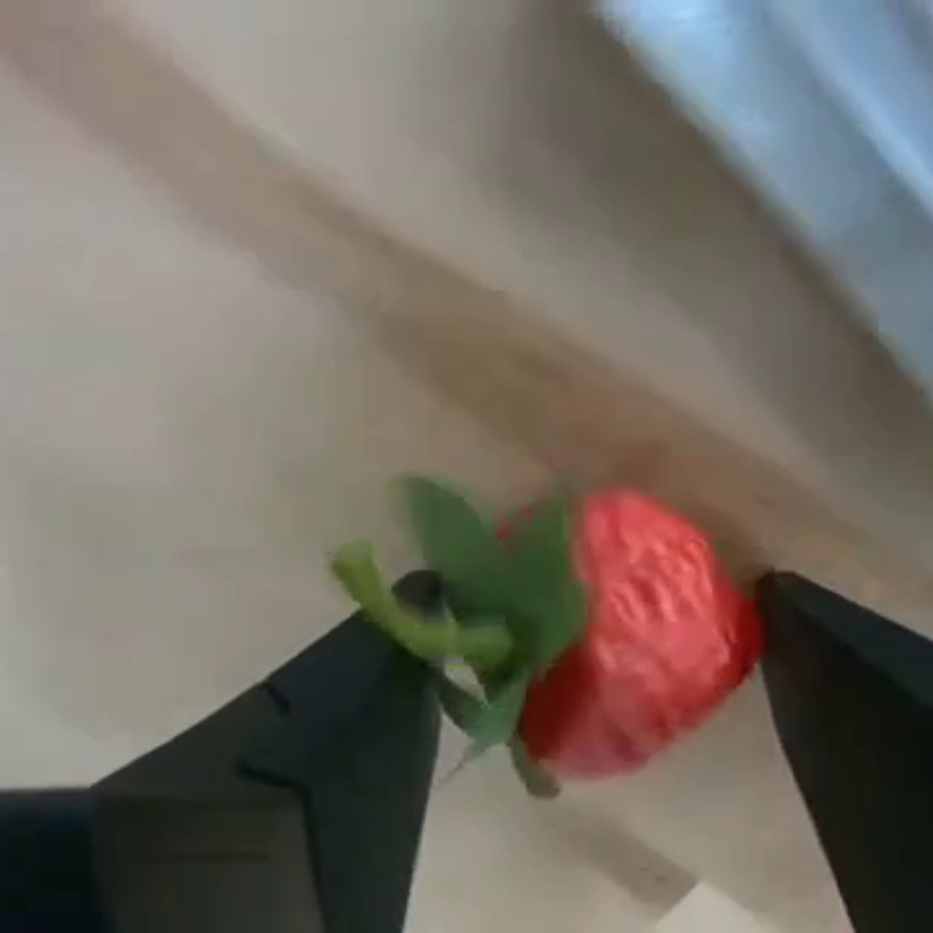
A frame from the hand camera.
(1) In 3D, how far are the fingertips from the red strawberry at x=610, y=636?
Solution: Around 0.5 inches to the red strawberry at x=610, y=636.
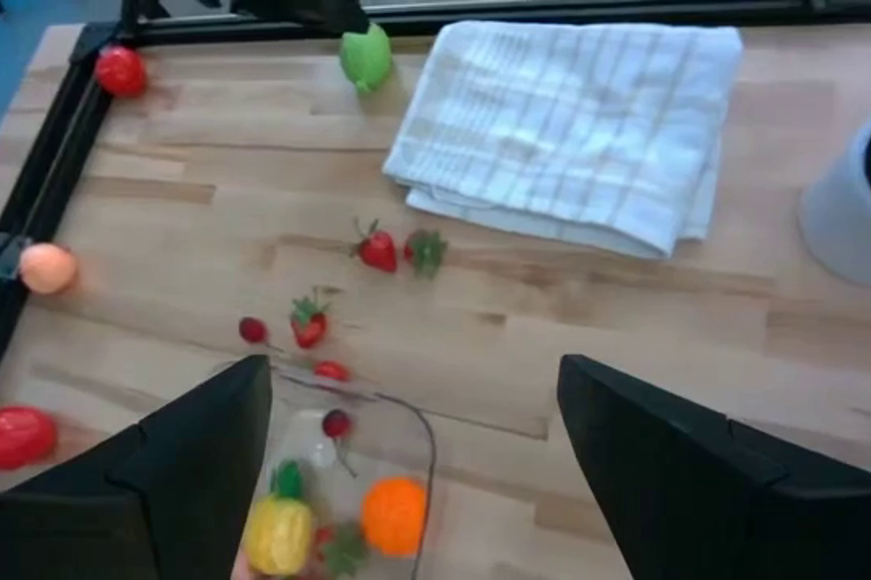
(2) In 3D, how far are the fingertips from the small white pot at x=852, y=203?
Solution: Around 13.5 inches to the small white pot at x=852, y=203.
